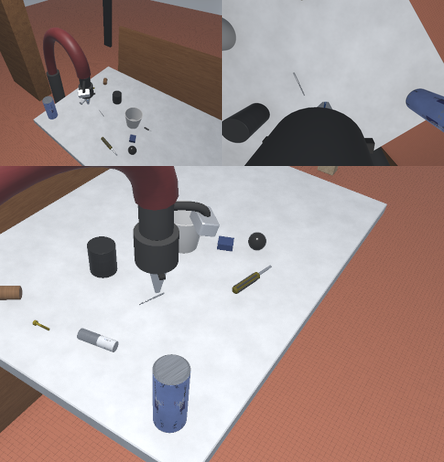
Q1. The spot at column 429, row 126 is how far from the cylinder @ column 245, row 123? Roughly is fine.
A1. 1.68 metres

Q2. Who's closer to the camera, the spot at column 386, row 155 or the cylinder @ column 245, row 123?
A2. The cylinder @ column 245, row 123

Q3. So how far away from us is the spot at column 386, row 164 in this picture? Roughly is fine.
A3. 0.42 metres

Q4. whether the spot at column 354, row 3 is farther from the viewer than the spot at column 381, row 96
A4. No

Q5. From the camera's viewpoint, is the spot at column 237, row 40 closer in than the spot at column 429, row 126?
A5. Yes

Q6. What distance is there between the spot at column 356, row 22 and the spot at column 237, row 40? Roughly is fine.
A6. 0.24 metres

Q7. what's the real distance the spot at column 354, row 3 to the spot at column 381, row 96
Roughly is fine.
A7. 0.20 metres

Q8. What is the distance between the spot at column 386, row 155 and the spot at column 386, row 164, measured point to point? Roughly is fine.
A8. 1.00 metres

